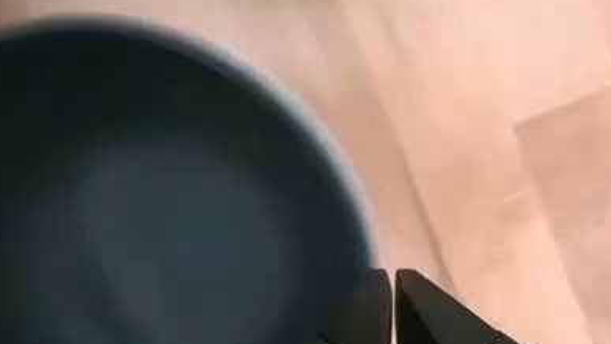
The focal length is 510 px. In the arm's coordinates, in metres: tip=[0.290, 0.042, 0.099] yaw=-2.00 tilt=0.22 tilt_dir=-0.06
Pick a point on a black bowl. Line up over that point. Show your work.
Black bowl: pixel (110, 236)
Where the gripper would land: (395, 206)
Offset right in the picture ~ -0.096 m
Offset up in the picture ~ -0.003 m
Picture right, in the arm's axes = (cos(yaw), sin(yaw)) = (cos(-2.00), sin(-2.00)) = (-0.416, -0.909)
Picture up, in the arm's axes = (-sin(yaw), cos(yaw)) = (0.909, -0.416)
Move = offset right * picture right + offset up * picture up = -0.096 * (-0.416, -0.909) + (-0.003) * (0.909, -0.416) = (0.037, 0.089) m
Target = tip + move = (0.290, 0.042) + (0.037, 0.089) = (0.327, 0.131) m
Length of the move = sqrt(0.037**2 + 0.089**2) = 0.096 m
Lined up already (within 0.02 m)? 0.096 >= 0.02, so no
